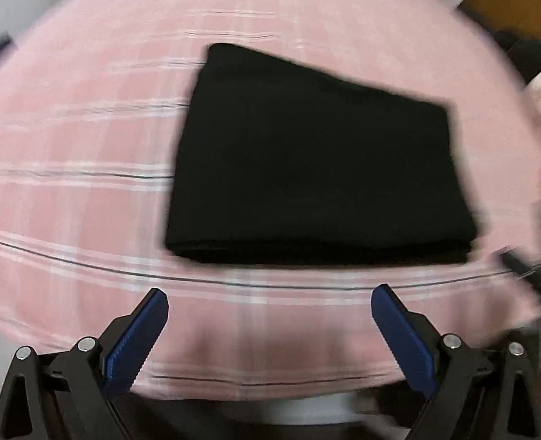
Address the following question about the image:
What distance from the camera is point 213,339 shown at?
174 mm

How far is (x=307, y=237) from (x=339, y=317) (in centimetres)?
7.2

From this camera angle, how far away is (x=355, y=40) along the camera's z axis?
347 mm

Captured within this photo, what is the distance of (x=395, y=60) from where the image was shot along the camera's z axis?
0.342m

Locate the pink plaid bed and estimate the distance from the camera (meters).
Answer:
(57,175), 0.208 meters

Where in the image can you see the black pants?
(312, 162)

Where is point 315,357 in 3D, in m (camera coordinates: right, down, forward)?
(0.033, 0.103, 0.177)

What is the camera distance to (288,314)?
18.8 centimetres

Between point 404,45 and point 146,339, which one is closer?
point 146,339

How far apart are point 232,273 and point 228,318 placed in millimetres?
34

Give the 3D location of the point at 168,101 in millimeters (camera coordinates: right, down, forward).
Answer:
(-112, -130, 254)

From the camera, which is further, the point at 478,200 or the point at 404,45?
the point at 404,45

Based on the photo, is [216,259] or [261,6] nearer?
[216,259]

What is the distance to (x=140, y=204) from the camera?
0.207 metres

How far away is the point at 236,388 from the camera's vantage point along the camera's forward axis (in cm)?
16.3

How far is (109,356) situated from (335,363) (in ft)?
0.539

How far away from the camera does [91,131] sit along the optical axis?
23.1cm

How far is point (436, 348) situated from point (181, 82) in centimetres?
32.8

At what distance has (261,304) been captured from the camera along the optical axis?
0.189 meters
